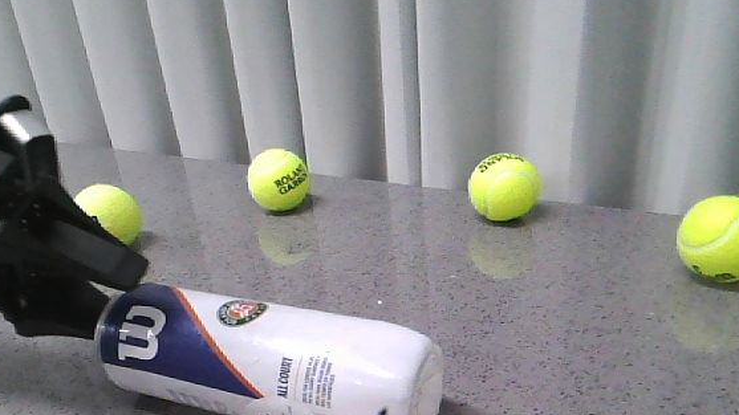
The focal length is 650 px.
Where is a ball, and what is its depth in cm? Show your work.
Location: (729, 232)
Edges: (727, 195), (727, 281)
Apparent size = 281 − 195 = 86 px
Actual size ≈ 6.5 cm
Depth = focal length × actual size ÷ apparent size = 650 × 6.5 ÷ 86 = 49.1 cm
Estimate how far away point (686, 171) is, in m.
0.621
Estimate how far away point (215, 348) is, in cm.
36.7
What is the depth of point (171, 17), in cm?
84.8
